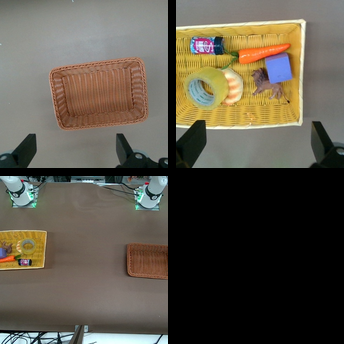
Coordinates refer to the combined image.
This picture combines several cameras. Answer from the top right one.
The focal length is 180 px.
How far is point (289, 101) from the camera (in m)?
0.520
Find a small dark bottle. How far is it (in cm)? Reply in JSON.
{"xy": [207, 45], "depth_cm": 45.1}
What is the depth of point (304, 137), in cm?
58.2
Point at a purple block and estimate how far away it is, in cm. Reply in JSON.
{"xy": [278, 67], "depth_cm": 45.4}
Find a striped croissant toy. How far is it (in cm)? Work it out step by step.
Position in the image: (233, 85)
Edge pixels: (232, 70), (233, 103)
Apparent size = sqrt((233 - 232)^2 + (103 - 70)^2) = 33 px
Actual size ≈ 9.7 cm
Depth = focal length * actual size / apparent size = 180 * 9.7 / 33 = 52.9 cm
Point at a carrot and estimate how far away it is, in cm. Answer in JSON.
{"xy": [262, 53], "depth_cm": 47.4}
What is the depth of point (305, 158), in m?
0.607
